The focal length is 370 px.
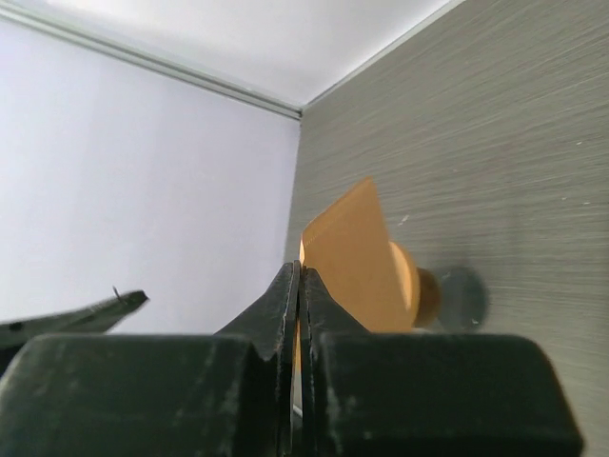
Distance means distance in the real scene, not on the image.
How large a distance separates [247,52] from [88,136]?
15.60 inches

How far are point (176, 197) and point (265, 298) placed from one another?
2.807ft

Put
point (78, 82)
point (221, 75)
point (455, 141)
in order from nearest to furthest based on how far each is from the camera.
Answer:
point (455, 141) < point (78, 82) < point (221, 75)

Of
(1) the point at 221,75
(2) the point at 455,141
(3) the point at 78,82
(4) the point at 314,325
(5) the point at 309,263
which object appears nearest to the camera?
(4) the point at 314,325

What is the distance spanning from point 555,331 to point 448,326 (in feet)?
0.428

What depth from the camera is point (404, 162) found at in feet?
1.987

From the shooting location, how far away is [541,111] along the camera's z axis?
41.6 cm

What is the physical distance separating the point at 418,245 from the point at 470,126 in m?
0.179

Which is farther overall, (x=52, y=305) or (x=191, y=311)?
(x=191, y=311)

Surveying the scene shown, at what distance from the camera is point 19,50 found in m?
0.750

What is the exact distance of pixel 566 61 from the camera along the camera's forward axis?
40.2cm

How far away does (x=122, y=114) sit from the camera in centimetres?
84.4

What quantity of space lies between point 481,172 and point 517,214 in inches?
3.02

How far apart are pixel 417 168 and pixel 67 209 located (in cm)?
71.2

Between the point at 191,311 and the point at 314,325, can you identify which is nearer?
the point at 314,325

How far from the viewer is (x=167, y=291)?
34.72 inches

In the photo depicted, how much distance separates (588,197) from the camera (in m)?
0.360

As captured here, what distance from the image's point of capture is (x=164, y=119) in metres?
0.890

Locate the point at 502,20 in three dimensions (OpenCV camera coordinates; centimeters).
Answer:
(25.9, -27.3, 48.4)

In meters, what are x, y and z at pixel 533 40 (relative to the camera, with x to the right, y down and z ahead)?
(0.272, -0.224, 0.441)

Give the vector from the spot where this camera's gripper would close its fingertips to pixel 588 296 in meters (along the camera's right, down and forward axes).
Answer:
(0.268, 0.046, 0.196)

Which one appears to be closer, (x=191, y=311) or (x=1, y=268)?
(x=1, y=268)

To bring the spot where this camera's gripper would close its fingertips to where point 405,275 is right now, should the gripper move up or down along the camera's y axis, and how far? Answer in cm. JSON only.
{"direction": "down", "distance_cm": 2.8}

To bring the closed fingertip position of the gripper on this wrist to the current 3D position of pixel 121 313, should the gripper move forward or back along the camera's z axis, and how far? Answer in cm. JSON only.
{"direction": "forward", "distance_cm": 12.5}

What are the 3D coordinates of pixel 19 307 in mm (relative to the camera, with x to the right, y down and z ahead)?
(-571, 157, 734)

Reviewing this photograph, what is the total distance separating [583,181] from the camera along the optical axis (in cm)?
36.6

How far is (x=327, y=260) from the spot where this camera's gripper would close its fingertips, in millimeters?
16
